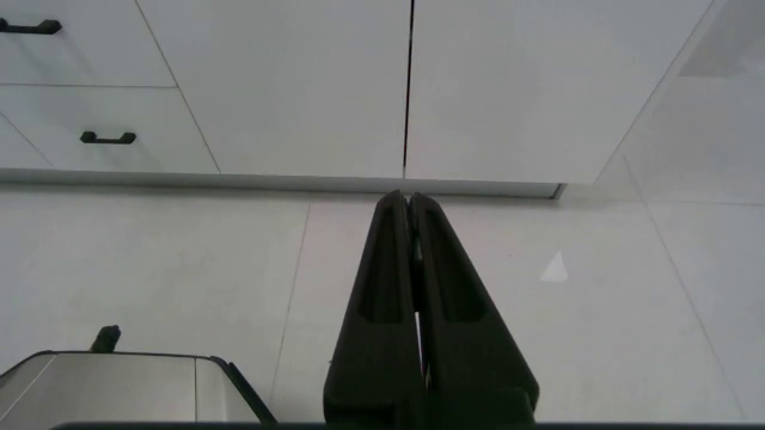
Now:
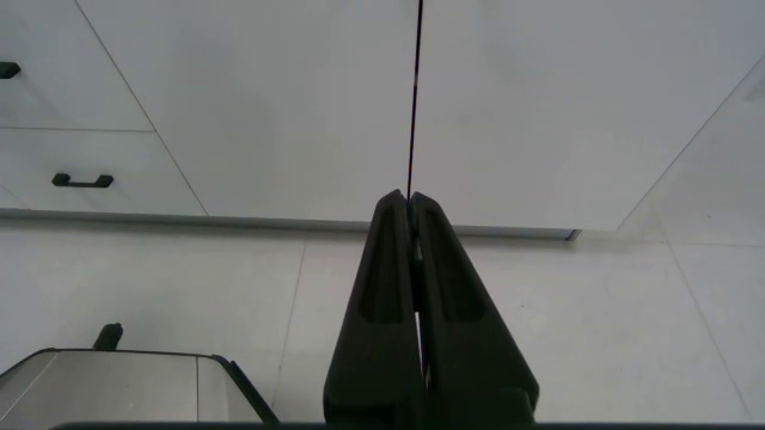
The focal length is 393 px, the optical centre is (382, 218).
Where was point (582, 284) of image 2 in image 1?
[565, 237]
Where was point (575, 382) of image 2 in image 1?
[557, 318]
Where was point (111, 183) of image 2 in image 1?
[134, 140]
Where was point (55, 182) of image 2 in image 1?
[83, 139]
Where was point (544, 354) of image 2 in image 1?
[529, 294]
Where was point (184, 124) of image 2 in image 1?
[204, 79]
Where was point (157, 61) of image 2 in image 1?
[183, 17]
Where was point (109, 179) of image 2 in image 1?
[132, 136]
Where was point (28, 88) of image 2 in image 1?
[67, 45]
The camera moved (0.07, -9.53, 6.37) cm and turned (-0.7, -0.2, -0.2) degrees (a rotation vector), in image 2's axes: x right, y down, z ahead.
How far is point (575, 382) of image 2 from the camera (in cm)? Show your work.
Match in image 1: (557, 318)
Lens distortion: small
Corrected for the turn = (557, 318) rotated by (0.7, 0.2, 0.2) degrees = (558, 314)
Parallax in y = 314 - 382 = -68 px
Pixels from centre = 314 - 218 = 96 px
Depth = (focal length · move down - pixels from centre · move ahead) / parallax = (393 · (-9.53) - 96 · 6.37) / (-68) = (-3745.29 - 611.52) / (-68) = -4356.81 / (-68) = 64.1 cm
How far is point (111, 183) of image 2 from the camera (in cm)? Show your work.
Match in image 1: (134, 140)
Lens distortion: small
Corrected for the turn = (134, 140) rotated by (0.7, 0.2, 0.2) degrees = (136, 134)
Parallax in y = 134 - 183 = -49 px
Pixels from centre = 134 - 218 = -84 px
Depth = (focal length · move down - pixels from centre · move ahead) / parallax = (393 · (-9.53) - (-84) · 6.37) / (-49) = (-3745.29 - (-535.08)) / (-49) = -3210.21 / (-49) = 65.5 cm
